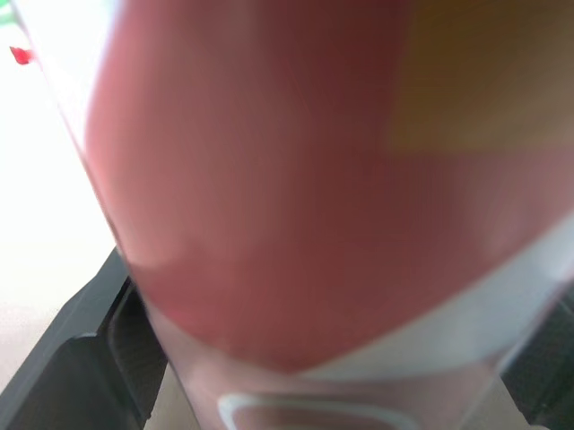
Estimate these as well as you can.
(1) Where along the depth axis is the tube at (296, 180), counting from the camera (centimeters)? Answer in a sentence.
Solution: The camera is separated from the tube at (296, 180) by 4.9 cm.
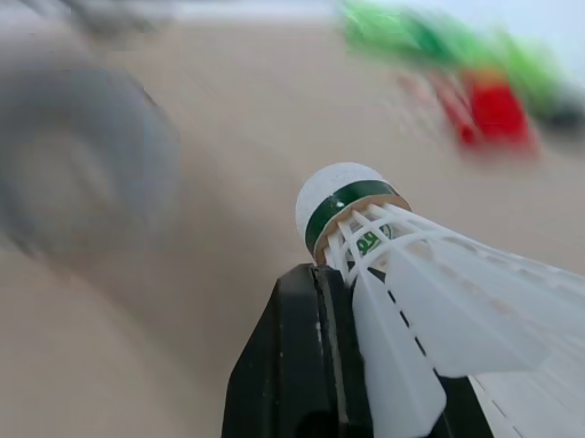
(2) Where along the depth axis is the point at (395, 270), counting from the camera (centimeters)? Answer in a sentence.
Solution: The camera is separated from the point at (395, 270) by 7.6 cm.
